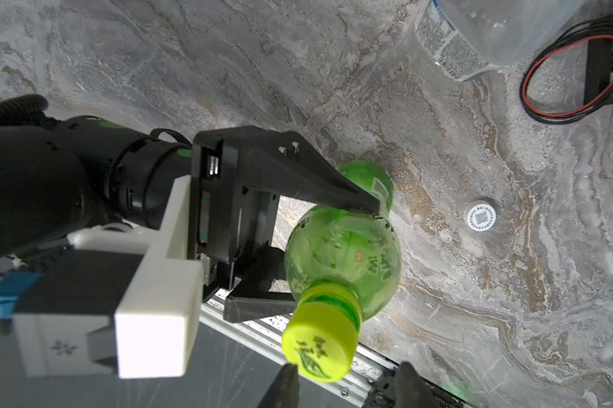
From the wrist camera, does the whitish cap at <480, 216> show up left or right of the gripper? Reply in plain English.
Relative to the end effector, the whitish cap at <480, 216> falls on the right.

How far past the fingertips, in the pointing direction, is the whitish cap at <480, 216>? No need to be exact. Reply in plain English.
The fingertips would draw even with the whitish cap at <480, 216> after a forward move of 21 centimeters.

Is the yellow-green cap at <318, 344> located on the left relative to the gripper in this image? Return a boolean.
true

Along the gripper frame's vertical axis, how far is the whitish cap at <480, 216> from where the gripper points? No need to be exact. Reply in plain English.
In the gripper's frame, the vertical correction needed to align with the whitish cap at <480, 216> is 4 centimeters down.

